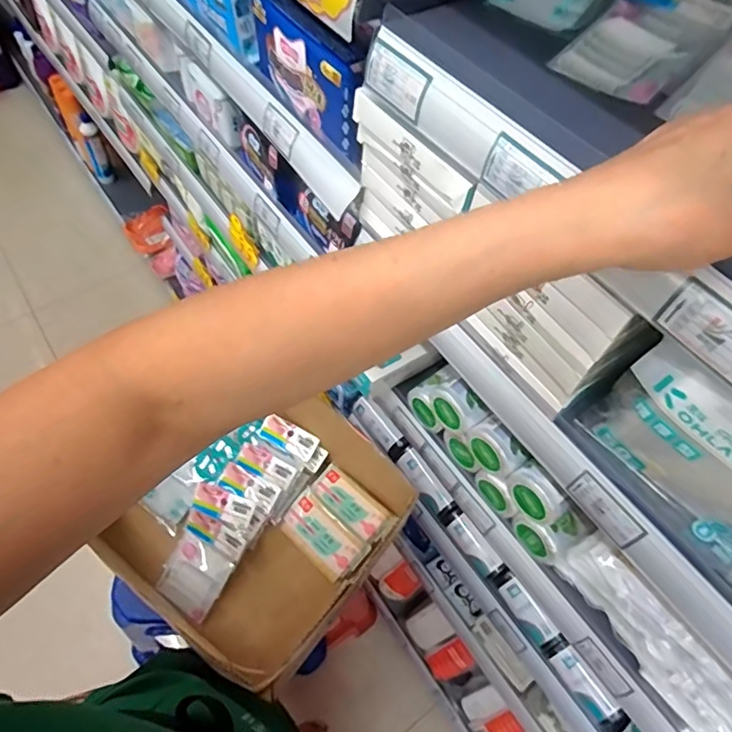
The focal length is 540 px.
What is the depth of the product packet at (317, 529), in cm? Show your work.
Endpoints: (291, 506), (353, 569)
Actual span ≈ 11.9 cm
Apparent span = sqrt((353 - 291)^2 + (569 - 506)^2) = 88 px
Depth = focal length * actual span / apparent span = 540 * 11.9 / 88 = 73.0 cm
